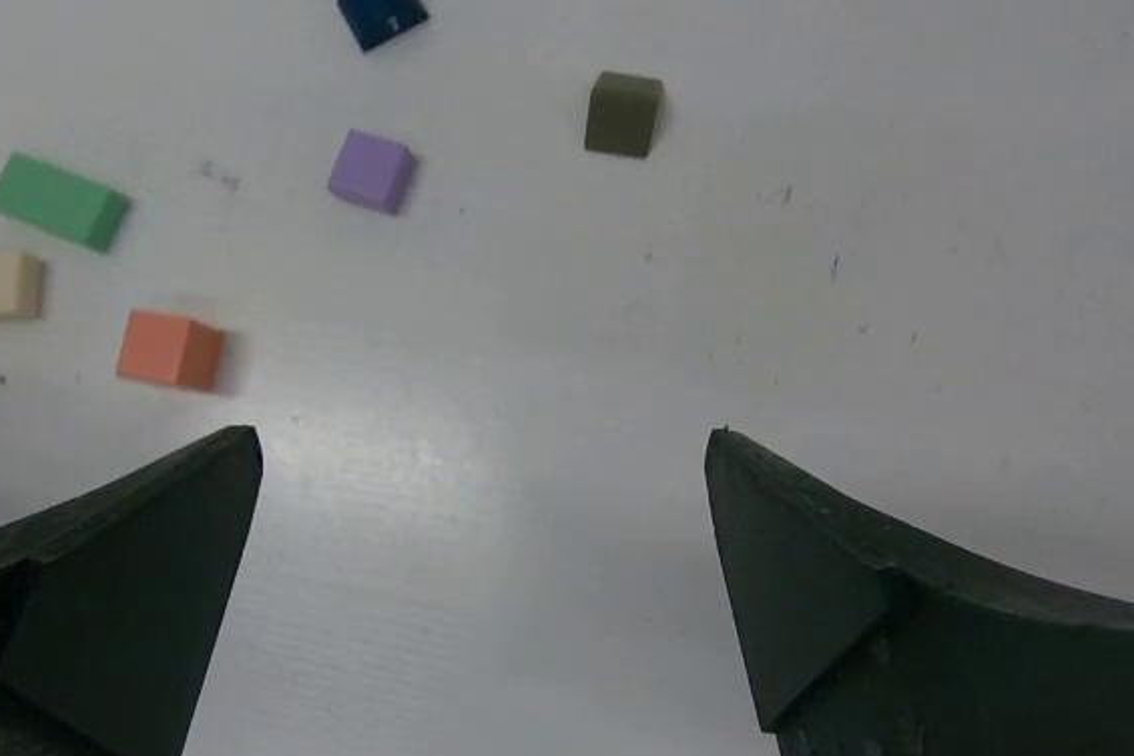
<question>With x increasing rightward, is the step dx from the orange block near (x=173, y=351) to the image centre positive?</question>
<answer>Yes.</answer>
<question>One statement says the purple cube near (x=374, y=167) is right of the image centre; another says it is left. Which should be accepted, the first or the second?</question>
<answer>The second.</answer>
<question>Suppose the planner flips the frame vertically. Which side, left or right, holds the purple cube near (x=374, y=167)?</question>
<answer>Left.</answer>
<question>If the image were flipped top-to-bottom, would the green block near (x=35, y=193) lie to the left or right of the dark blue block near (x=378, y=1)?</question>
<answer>Left.</answer>
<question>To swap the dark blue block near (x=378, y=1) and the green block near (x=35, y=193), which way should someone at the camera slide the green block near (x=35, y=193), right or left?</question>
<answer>Right.</answer>
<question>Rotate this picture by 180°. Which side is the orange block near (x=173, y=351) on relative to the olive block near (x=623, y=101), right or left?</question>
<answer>Right.</answer>
